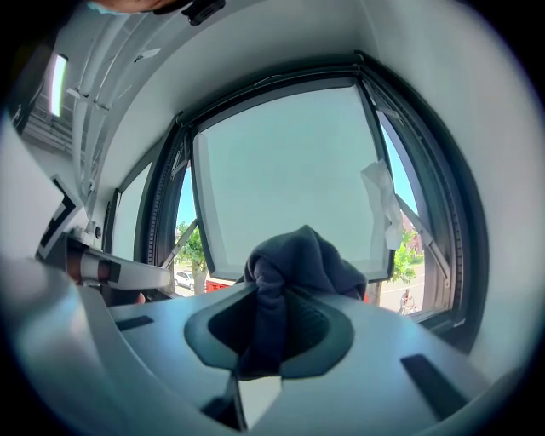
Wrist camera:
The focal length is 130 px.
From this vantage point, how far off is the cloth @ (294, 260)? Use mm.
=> approx. 89 millimetres
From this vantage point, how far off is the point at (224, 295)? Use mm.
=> approx. 73 millimetres
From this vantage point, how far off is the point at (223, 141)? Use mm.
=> approx. 515 millimetres
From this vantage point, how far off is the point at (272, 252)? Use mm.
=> approx. 93 millimetres
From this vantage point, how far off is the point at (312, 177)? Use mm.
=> approx. 429 millimetres
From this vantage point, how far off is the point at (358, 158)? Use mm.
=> approx. 371 millimetres
